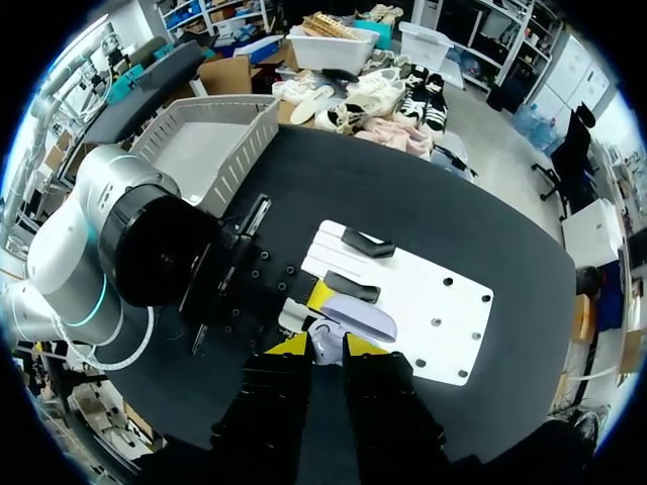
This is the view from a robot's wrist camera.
Please report the distance between the lens and pixel x=466, y=157. No need to be exact. 1235 millimeters
distance from camera to pixel x=416, y=208? No need to be exact. 315 millimeters
distance from pixel x=170, y=264 to pixel x=416, y=208? No need to be exact. 326 millimeters
farther from camera: pixel x=304, y=205 than pixel x=170, y=264? True or false? true
Which is the more faraway one, pixel x=339, y=419 or pixel x=212, y=131? pixel x=212, y=131
